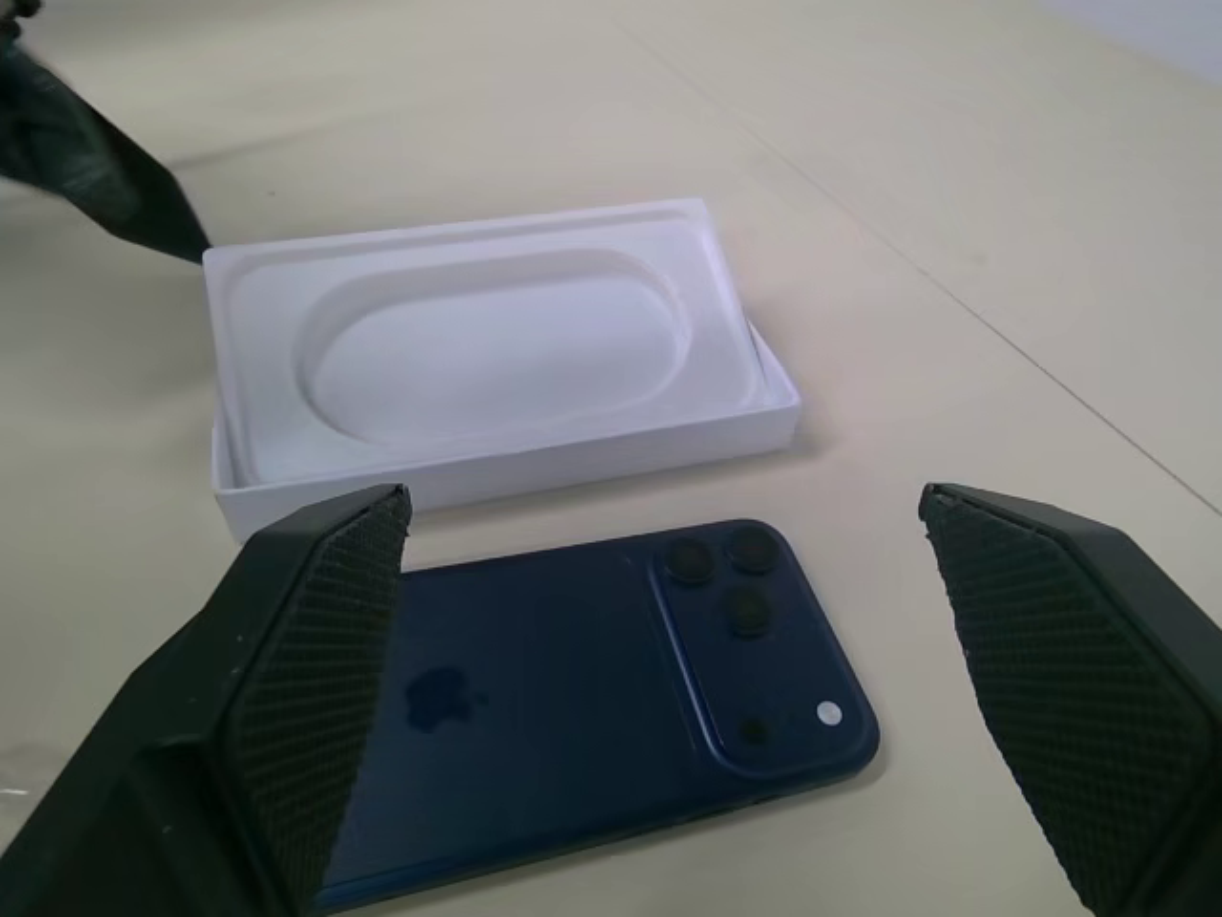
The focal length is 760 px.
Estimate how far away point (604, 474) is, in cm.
22.8
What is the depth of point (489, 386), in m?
0.247
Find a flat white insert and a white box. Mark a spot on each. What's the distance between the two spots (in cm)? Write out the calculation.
Flat white insert: at (497, 344), depth: about 25.8 cm
White box: at (537, 470), depth: about 22.2 cm
Difference across the image: about 4.6 cm
Depth difference = 25.8 - 22.2 = 3.6 cm
Distance = sqrt(difference across the image^2 + depth difference^2) = sqrt(4.6^2 + 3.6^2) = 5.8 cm
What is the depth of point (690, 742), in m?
0.169
